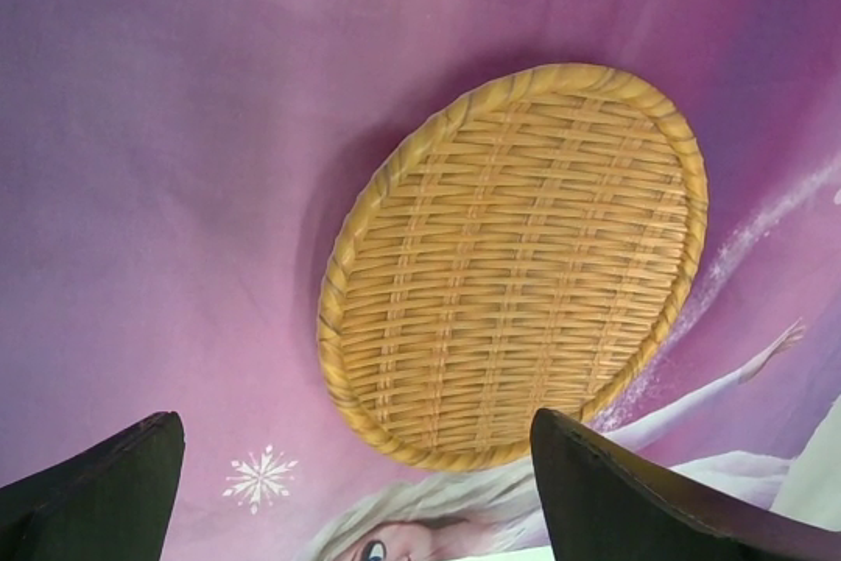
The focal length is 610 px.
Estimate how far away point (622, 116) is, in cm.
22.2
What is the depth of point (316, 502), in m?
0.291
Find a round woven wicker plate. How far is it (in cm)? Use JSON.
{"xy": [514, 265], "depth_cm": 25.4}
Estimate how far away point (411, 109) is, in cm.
20.9
